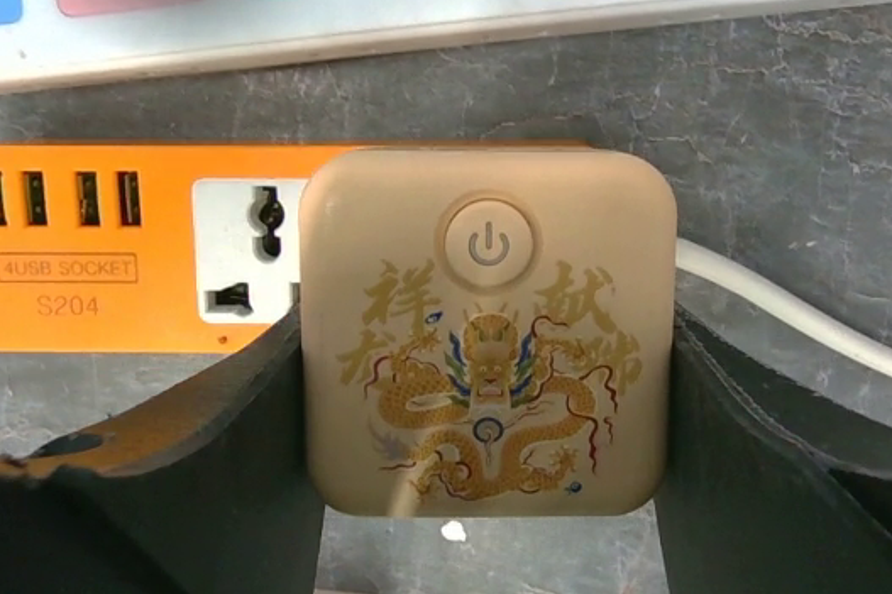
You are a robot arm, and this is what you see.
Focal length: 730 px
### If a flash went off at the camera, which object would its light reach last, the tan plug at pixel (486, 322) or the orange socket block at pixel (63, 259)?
The orange socket block.

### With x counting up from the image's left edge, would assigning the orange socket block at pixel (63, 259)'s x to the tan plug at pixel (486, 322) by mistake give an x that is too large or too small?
Too small.

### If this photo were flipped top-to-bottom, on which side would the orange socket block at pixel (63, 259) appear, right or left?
Left.

